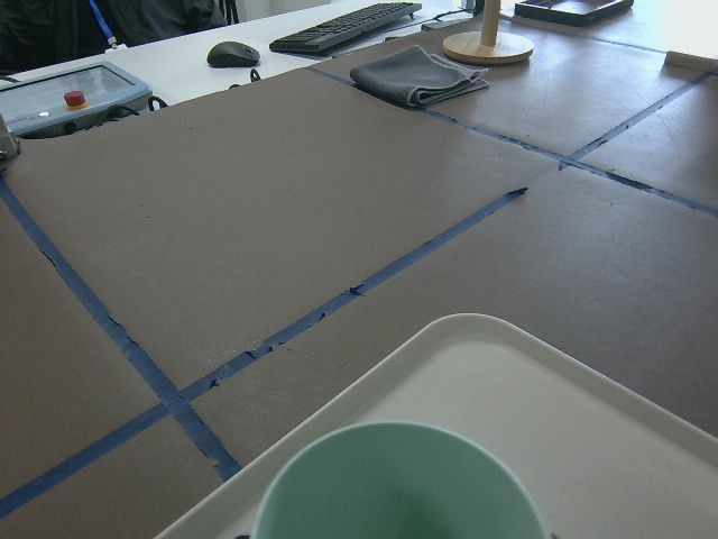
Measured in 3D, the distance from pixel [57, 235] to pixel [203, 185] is 12.1cm.
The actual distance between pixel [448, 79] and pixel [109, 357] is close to 50.1cm.
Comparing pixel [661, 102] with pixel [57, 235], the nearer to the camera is pixel [57, 235].
